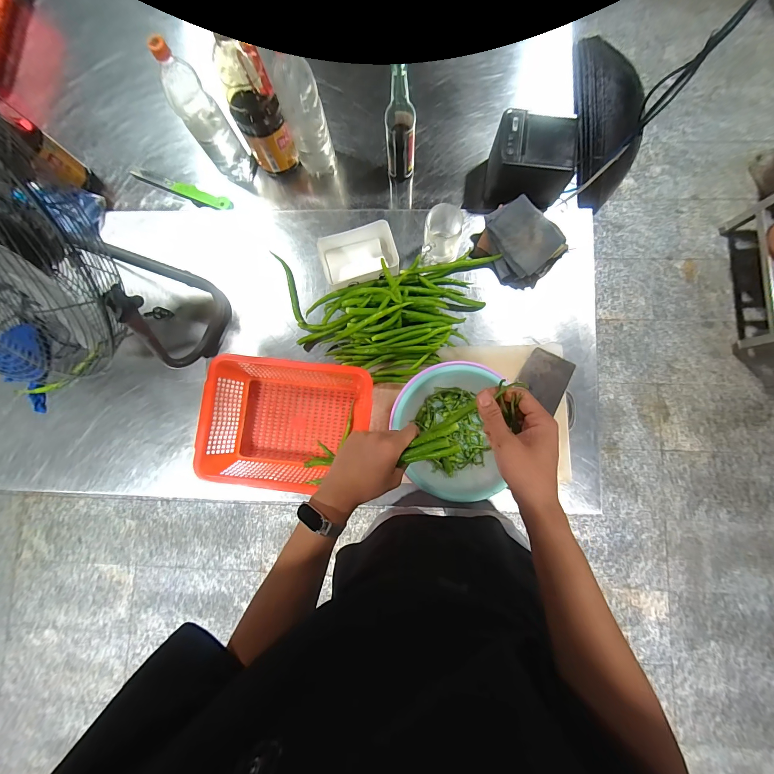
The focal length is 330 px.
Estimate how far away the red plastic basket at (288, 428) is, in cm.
70.2
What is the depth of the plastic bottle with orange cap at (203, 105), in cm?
73.9
